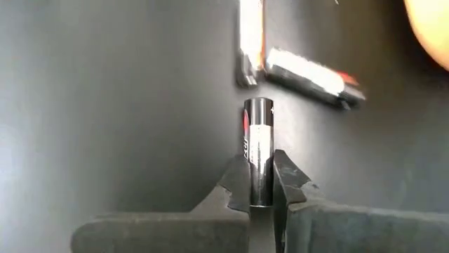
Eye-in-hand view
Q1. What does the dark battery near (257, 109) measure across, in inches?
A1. Edge to edge, the dark battery near (257, 109) spans 0.5 in.

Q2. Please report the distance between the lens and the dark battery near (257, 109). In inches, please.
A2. The dark battery near (257, 109) is at a depth of 4.0 in.

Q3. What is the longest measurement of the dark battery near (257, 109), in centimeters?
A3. The real-world length of the dark battery near (257, 109) comes to approximately 4.6 cm.

